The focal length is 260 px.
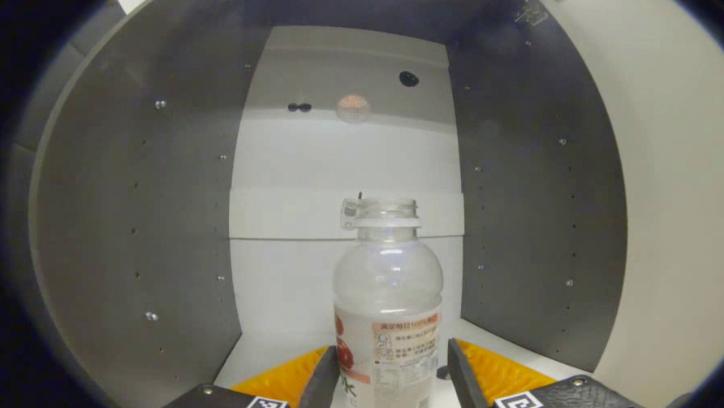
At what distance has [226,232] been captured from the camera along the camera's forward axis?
3.70 inches

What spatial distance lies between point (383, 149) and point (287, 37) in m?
0.093

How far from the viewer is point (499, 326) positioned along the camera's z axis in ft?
0.270

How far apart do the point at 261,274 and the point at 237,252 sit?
0.047 feet

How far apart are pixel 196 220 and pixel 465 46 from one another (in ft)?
0.502

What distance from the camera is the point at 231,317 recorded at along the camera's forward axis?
8.6cm

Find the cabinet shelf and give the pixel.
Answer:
[273,356]

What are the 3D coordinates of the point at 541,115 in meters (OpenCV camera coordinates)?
(0.060, -0.035, 0.068)

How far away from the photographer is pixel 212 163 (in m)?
0.079

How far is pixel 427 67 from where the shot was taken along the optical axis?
12.6cm

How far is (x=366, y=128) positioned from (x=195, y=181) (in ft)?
0.253

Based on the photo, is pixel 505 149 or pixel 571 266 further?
pixel 505 149

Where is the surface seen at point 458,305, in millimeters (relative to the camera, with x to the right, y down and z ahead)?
(46, 56, 111)

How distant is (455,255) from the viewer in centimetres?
11.3

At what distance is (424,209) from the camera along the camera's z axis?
114 millimetres

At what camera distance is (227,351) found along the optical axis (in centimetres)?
7.2

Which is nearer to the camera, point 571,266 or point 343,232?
point 571,266

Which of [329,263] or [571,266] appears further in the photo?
[329,263]
